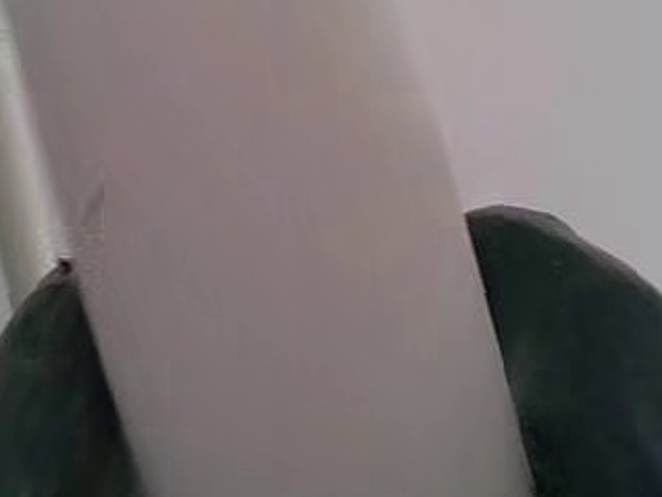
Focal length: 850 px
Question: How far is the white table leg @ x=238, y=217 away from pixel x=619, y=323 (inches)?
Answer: 1.2 inches

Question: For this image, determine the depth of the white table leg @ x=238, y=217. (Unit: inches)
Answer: 2.6 inches

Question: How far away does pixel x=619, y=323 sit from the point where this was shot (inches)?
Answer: 2.7 inches

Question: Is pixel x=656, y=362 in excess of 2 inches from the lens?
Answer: yes

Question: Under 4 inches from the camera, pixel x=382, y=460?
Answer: yes

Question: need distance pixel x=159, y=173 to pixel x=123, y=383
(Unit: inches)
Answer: 0.7 inches

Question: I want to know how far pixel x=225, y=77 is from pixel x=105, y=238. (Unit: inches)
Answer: 0.6 inches

